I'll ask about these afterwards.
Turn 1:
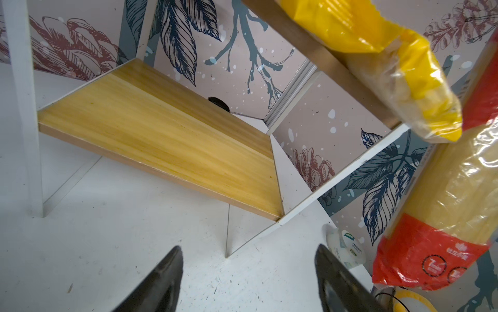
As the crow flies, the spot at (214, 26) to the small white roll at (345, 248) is 71.0 centimetres.
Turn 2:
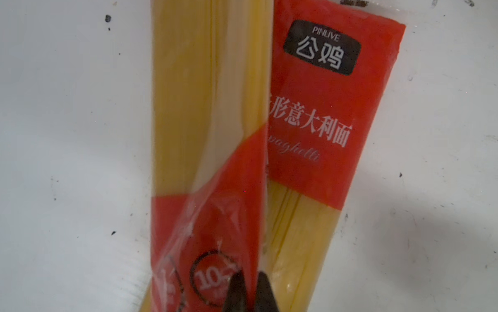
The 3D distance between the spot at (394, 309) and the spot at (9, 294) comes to 23.4 centimetres.
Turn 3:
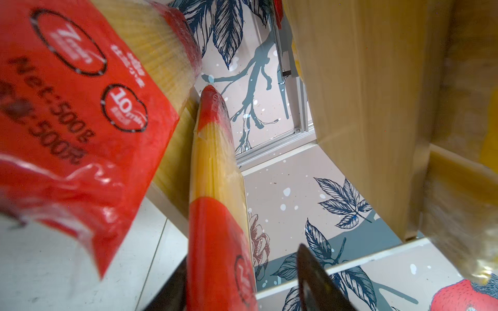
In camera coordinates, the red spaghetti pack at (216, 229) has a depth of 8.6 centimetres.
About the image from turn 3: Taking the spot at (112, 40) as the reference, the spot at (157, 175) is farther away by 3.7 centimetres.
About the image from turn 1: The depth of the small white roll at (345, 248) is 49.2 centimetres.
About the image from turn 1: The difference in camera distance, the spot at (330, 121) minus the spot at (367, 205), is 9.6 centimetres.
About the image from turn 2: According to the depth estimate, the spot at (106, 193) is 17.6 centimetres from the camera.
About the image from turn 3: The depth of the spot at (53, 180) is 4.7 centimetres.
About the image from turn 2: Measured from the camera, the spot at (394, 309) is 18.1 centimetres away.
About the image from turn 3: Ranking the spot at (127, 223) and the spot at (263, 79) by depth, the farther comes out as the spot at (263, 79).
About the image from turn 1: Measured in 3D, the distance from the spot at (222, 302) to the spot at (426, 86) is 35.5 centimetres.
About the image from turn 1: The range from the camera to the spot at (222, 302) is 28.6 centimetres.
